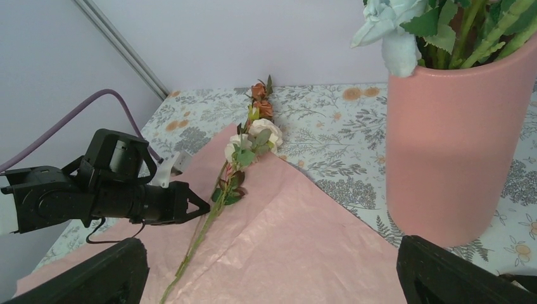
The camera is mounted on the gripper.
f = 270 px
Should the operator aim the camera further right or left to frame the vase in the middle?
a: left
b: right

b

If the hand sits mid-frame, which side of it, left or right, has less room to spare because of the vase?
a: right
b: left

a

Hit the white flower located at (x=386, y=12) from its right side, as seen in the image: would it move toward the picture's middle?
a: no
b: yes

b

